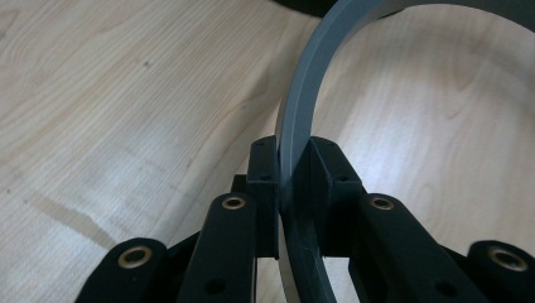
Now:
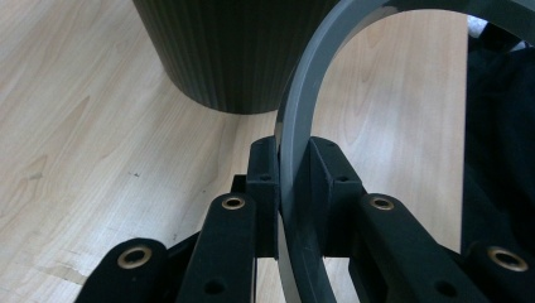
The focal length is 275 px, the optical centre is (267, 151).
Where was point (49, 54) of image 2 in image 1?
out of view
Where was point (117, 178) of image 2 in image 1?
[117, 63]
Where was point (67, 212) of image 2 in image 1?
[32, 95]
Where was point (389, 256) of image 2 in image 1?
on the gripper
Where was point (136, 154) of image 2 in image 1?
[151, 37]
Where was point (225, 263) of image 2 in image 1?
on the gripper
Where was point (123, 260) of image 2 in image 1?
on the gripper
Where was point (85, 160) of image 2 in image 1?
[74, 30]
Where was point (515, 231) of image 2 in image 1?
out of view
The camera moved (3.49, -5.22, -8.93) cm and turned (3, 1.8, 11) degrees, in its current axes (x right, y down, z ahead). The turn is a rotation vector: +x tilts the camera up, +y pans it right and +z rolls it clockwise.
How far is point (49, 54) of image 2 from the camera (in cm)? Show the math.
Match in image 1: out of view, so can't triangulate
Depth: about 30.6 cm
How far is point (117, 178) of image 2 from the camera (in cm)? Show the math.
Match in image 1: (117, 63)
Lens distortion: small
Corrected for the turn = (117, 63) rotated by (-3, -1.8, -11) degrees = (95, 108)
Parallax in y = 108 - 178 = -70 px
Pixels from centre = 108 - 151 = -43 px
Depth = (focal length * move down - pixels from centre * move ahead) / parallax = (275 * (-5.22) - (-43) * (-8.93)) / (-70) = (-1435.5 - 383.99) / (-70) = -1819.49 / (-70) = 26.0 cm
